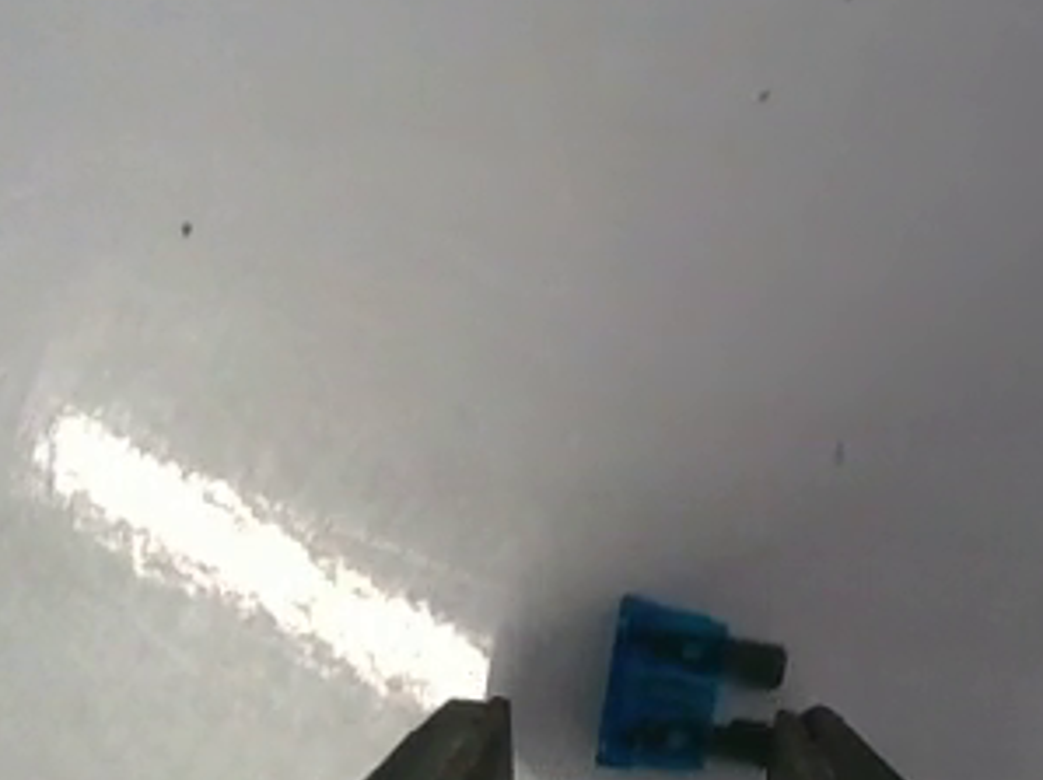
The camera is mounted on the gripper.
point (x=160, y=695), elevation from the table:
0 mm
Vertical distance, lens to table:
143 mm
